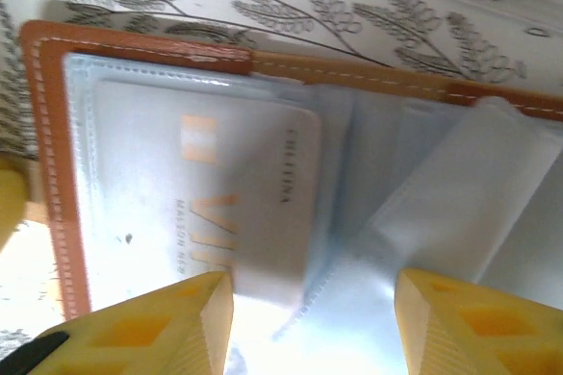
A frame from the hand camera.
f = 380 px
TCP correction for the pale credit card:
Left: 2.7 centimeters and up: 2.6 centimeters
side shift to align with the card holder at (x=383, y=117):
Right: 1.5 centimeters
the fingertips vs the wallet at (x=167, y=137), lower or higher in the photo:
Lower
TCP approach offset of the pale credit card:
0.9 centimeters
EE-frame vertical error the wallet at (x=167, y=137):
Up: 3.6 centimeters
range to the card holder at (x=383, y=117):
8.4 centimeters
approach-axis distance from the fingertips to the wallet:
1.2 centimeters
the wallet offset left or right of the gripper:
Left: 3.5 centimeters
